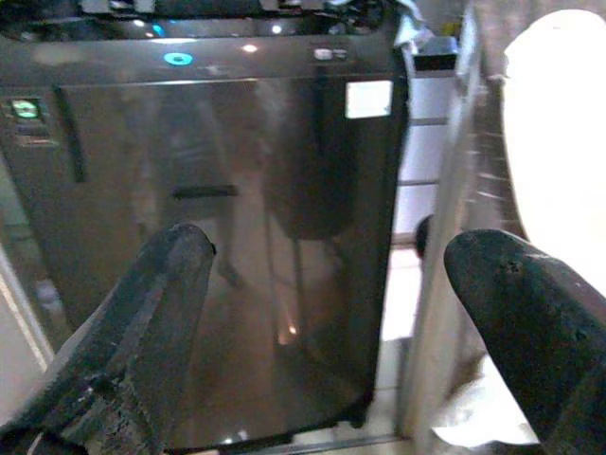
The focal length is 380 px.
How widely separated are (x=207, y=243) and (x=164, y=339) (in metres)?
0.036

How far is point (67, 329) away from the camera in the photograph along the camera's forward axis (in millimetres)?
587

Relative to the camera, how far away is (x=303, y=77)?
486 mm

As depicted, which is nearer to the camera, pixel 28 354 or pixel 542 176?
pixel 542 176

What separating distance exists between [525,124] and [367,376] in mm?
684

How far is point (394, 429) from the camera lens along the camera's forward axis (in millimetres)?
812

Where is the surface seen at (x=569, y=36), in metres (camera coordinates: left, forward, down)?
(-0.169, 0.239, -0.117)

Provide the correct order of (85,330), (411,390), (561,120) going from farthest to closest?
1. (411,390)
2. (561,120)
3. (85,330)

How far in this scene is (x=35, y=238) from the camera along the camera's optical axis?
1.681 feet

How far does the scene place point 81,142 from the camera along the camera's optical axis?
0.469 m

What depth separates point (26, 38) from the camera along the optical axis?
0.438 meters

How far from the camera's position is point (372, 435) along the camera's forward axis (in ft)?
2.632

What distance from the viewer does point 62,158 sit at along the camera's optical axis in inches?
18.63

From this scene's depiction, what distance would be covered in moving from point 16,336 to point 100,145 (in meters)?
0.281

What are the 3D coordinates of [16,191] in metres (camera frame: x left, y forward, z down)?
(0.361, 0.482, -0.040)

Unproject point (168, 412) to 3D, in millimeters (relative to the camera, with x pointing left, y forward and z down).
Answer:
(25, 71, 35)

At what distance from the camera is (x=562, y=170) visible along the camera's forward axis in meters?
0.237

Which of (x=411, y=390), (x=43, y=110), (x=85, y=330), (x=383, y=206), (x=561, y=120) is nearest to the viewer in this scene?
(x=85, y=330)

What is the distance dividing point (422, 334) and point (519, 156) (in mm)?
512

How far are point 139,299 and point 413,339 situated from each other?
733 millimetres

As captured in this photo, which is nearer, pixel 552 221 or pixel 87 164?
pixel 552 221

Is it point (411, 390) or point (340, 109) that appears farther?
point (411, 390)

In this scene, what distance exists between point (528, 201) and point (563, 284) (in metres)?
0.210
